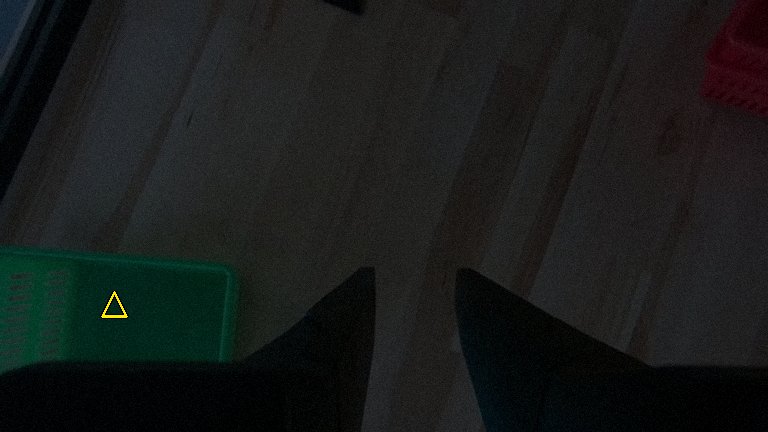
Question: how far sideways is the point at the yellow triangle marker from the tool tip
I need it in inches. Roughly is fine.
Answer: Left by 9 inches

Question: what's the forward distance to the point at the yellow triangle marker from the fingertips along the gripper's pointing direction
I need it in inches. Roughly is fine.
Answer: ~6 inches

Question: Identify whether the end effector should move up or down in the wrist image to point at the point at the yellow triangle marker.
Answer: Down

